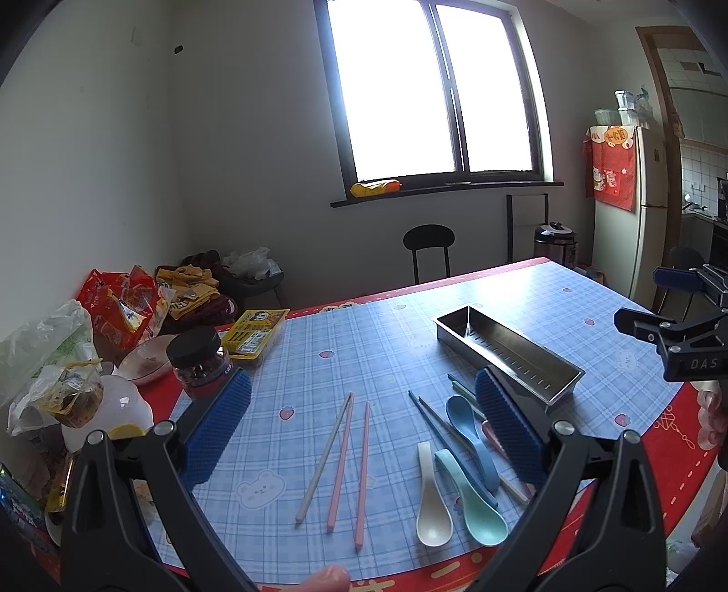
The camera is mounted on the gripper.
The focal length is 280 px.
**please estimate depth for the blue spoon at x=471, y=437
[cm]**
The depth is 29.5 cm.

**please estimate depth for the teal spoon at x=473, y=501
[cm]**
The depth is 21.7 cm.

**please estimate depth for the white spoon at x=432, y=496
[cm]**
The depth is 23.1 cm.

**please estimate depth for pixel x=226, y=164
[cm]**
The depth is 116.2 cm.

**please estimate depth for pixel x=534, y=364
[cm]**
The depth is 39.3 cm.

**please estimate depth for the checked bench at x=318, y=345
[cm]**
The depth is 56.9 cm.

